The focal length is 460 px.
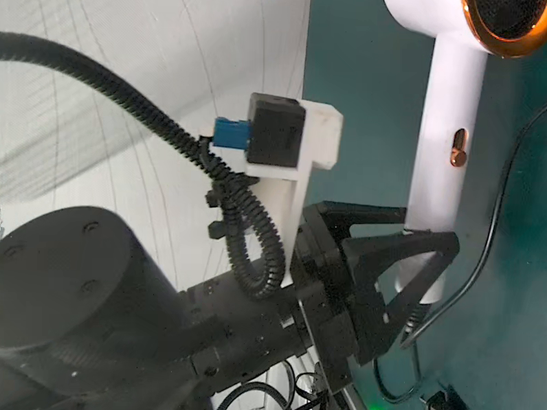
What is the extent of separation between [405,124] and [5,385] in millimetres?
299

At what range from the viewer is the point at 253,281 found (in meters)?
0.255

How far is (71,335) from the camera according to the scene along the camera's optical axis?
20.8cm

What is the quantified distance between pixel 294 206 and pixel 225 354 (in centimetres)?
7.4

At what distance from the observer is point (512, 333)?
289 millimetres

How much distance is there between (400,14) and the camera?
25.9cm

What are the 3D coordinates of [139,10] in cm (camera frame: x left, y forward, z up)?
(15.2, 62.9, 22.3)

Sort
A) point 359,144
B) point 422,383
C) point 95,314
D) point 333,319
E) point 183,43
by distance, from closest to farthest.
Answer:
point 95,314
point 333,319
point 422,383
point 359,144
point 183,43

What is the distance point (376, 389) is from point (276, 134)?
34.9 cm

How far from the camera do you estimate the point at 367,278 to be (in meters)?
0.249

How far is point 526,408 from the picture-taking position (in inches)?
11.07

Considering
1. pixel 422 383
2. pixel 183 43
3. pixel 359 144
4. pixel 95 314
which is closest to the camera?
pixel 95 314

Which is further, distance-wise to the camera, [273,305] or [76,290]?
[273,305]

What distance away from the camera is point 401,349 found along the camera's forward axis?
1.435 feet

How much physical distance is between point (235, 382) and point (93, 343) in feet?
0.260

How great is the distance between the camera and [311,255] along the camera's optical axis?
0.849 feet

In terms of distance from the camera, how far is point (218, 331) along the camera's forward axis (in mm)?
254

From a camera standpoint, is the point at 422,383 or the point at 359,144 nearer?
the point at 422,383

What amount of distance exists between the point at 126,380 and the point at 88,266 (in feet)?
0.196

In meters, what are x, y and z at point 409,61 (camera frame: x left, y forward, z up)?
(-0.119, 0.392, 0.119)

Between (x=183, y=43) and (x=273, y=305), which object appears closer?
(x=273, y=305)

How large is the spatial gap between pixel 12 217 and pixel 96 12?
253 millimetres

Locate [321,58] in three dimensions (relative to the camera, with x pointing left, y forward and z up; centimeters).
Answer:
(-6.2, 60.0, 17.7)
